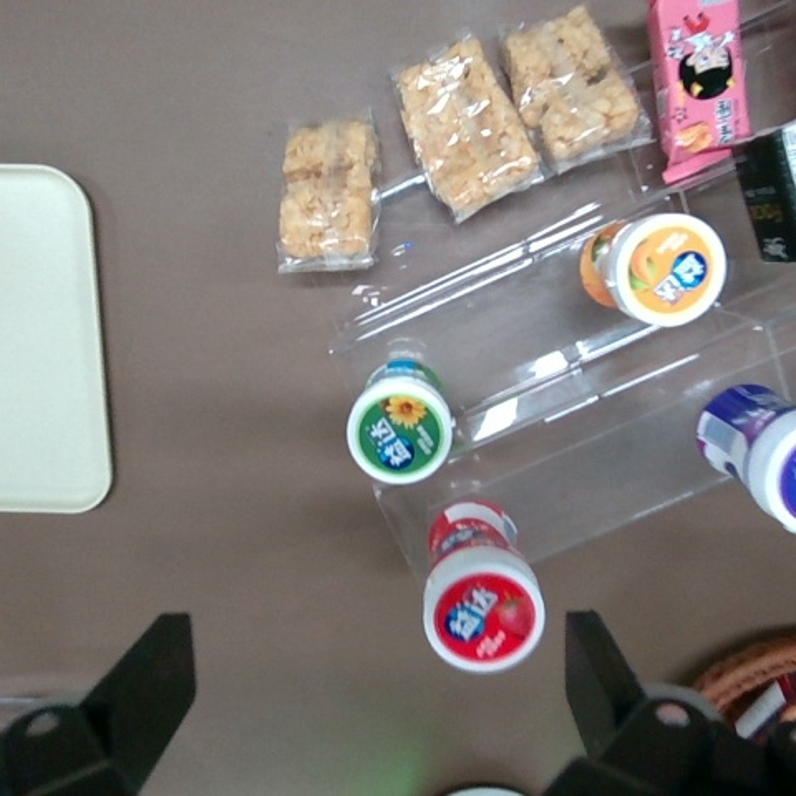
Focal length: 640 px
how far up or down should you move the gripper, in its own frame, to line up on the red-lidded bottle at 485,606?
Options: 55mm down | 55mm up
55mm down
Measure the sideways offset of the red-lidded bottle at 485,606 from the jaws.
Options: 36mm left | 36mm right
36mm right
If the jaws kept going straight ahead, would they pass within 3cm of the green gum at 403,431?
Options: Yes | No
Yes
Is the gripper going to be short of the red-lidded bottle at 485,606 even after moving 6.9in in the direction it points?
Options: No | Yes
No
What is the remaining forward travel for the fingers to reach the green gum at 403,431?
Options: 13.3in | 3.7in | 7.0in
7.0in
